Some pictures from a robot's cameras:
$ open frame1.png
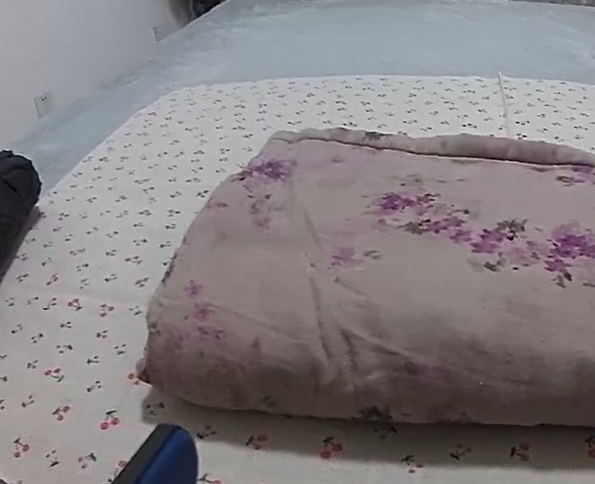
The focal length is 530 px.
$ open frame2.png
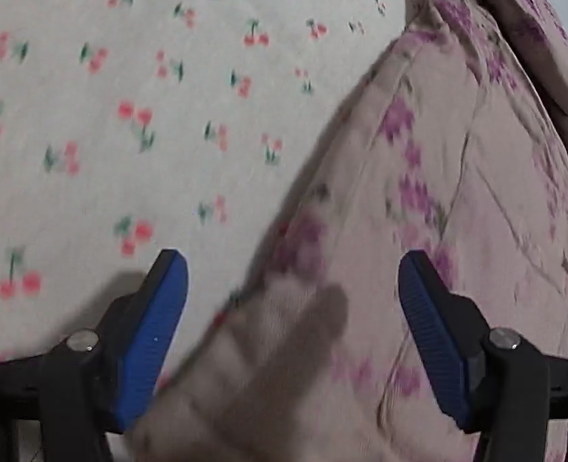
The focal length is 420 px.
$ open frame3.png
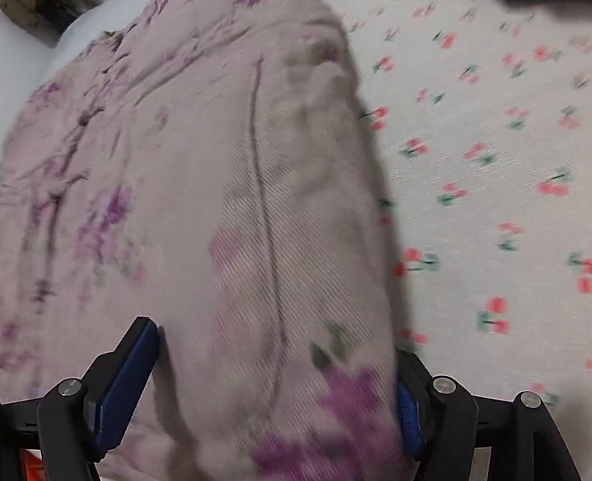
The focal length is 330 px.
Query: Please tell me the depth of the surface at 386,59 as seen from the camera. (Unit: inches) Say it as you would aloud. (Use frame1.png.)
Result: Thirty-seven inches.
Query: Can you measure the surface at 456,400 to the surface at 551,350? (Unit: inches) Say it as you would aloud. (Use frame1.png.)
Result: Two inches.
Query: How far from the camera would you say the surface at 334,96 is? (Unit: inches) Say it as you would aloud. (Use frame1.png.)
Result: Thirty inches.
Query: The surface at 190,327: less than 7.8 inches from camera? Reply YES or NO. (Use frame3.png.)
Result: YES.
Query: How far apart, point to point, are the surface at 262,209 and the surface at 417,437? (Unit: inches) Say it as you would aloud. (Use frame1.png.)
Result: Seven inches.
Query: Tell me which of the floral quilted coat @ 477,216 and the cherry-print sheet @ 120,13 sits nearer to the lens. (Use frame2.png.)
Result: The cherry-print sheet.
